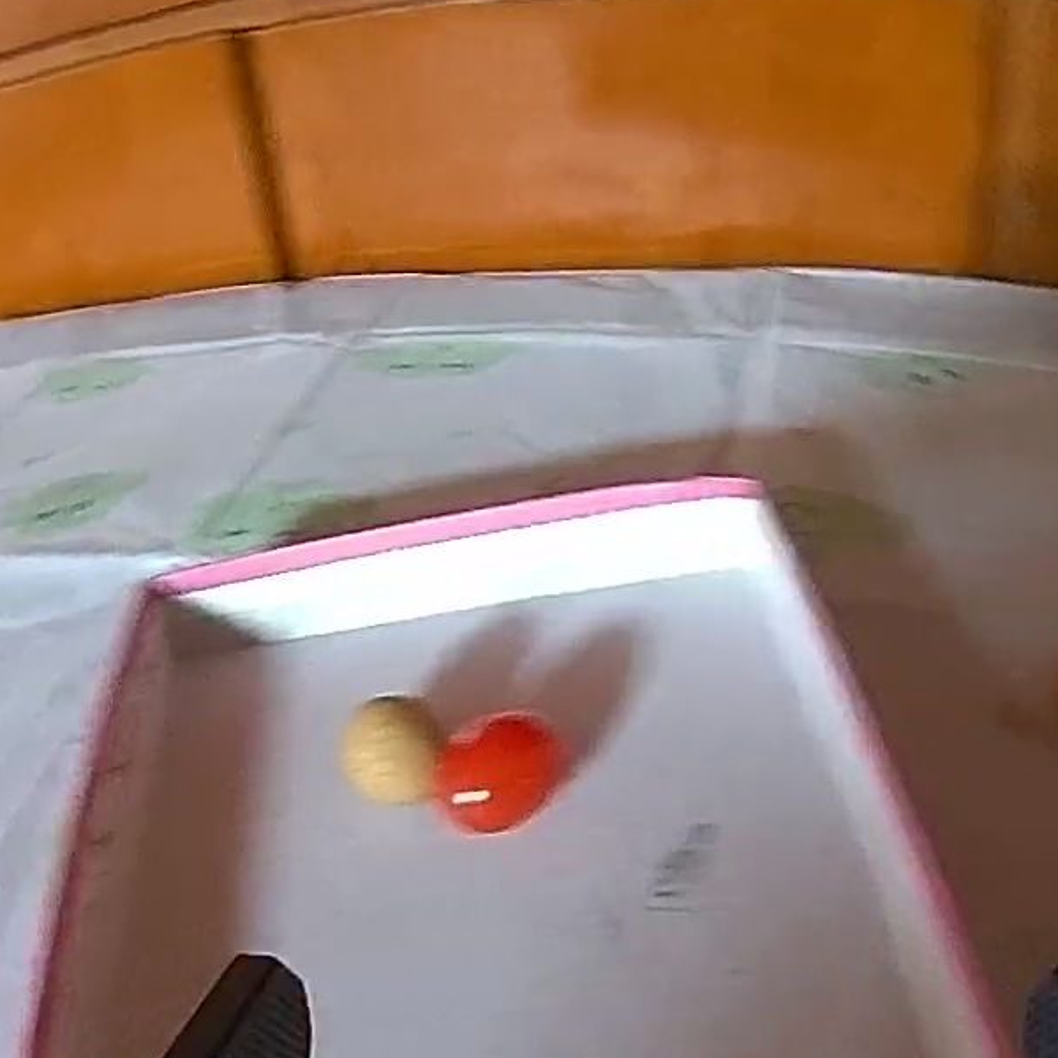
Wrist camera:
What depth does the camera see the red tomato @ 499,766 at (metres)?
0.246 metres

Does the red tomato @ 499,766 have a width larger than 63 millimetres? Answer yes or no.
no

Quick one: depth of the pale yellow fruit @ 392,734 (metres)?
0.253 metres

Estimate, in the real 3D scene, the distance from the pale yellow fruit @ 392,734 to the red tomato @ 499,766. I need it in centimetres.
2.9 centimetres

